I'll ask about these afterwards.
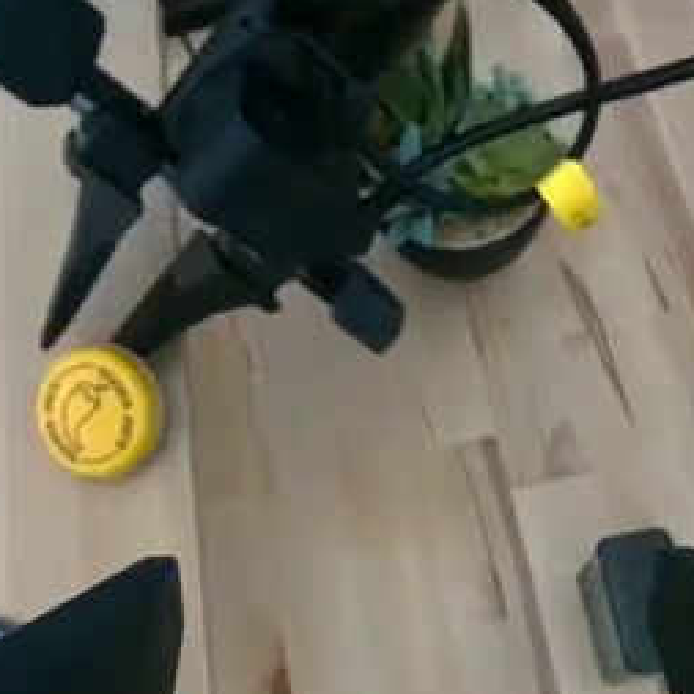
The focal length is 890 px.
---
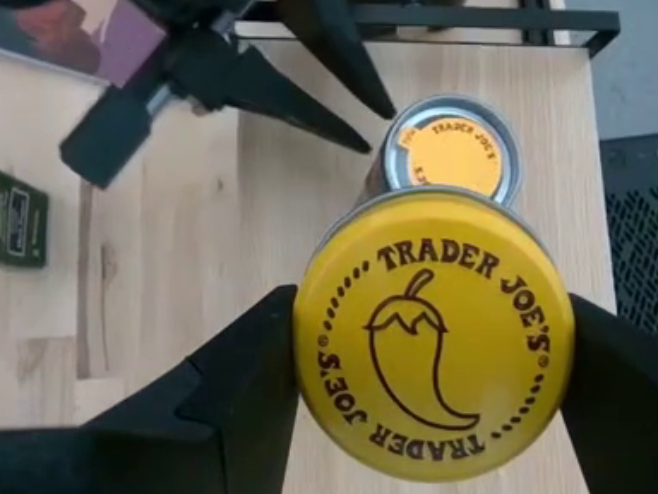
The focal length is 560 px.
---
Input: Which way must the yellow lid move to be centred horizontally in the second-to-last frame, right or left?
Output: right
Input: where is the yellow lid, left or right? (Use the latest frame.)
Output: right
